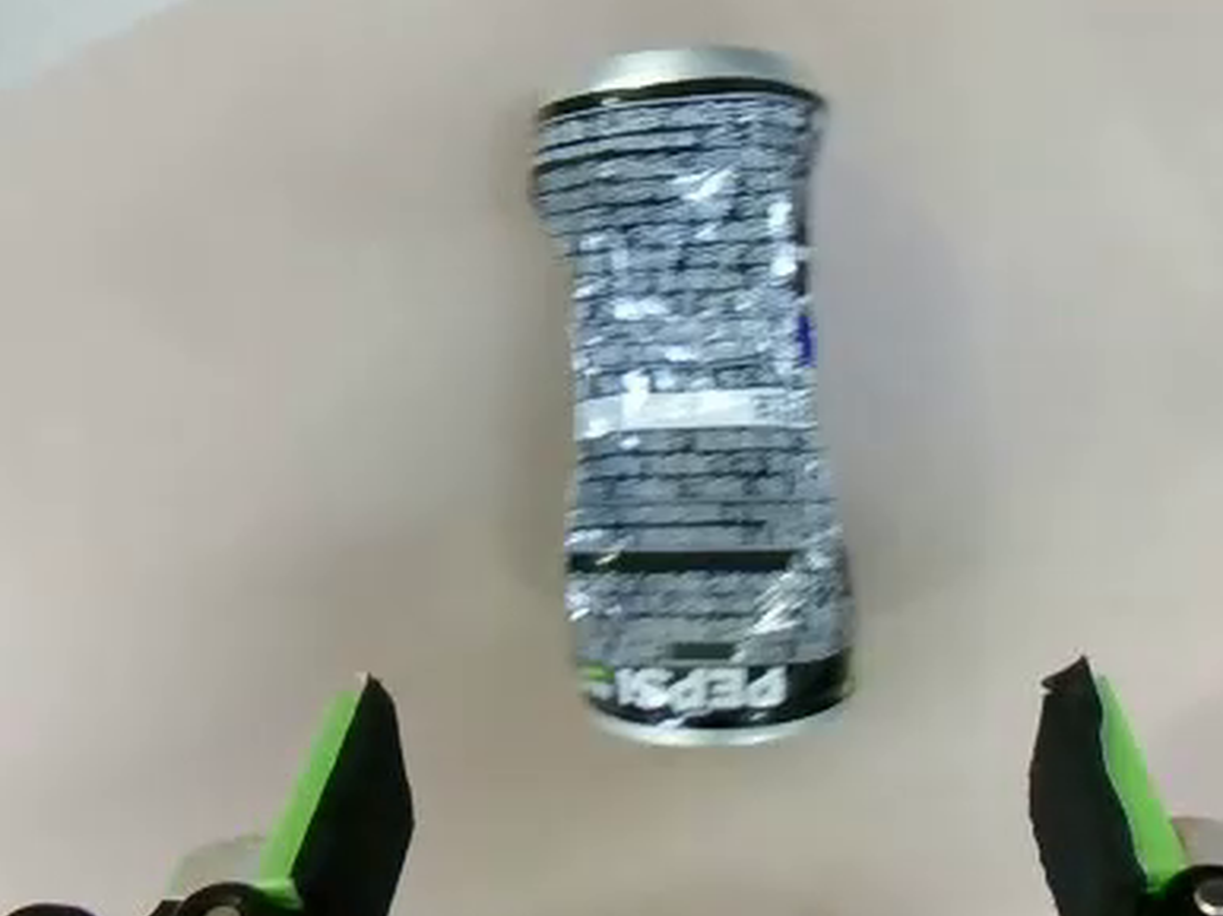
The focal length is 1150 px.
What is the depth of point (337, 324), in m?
0.23
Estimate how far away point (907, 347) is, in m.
0.23
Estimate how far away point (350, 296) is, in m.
0.23
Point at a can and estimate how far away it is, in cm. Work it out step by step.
Location: (708, 591)
Opposite edges: (673, 52), (713, 742)
Size in pixels = sqrt((713 - 673)^2 + (742 - 52)^2) = 691 px
Physical size: about 11.1 cm
Distance = focal length * physical size / size in pixels = 1150 * 11.1 / 691 = 18.5 cm
